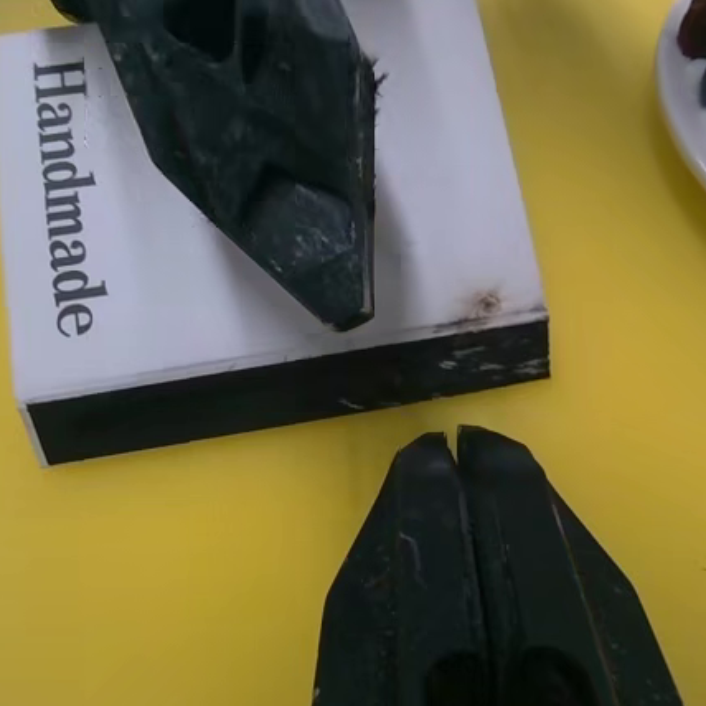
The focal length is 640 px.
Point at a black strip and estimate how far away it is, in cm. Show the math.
Pixel: (175, 411)
Opposite edges: (38, 435), (547, 349)
Span in the image = sqrt((547 - 38)^2 + (435 - 349)^2) = 516 px
Physical span ≈ 8.5 cm
Depth = focal length * physical span / span in the image = 640 * 8.5 / 516 = 10.5 cm
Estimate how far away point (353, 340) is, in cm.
10.4
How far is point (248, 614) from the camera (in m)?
0.095
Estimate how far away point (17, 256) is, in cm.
10.4
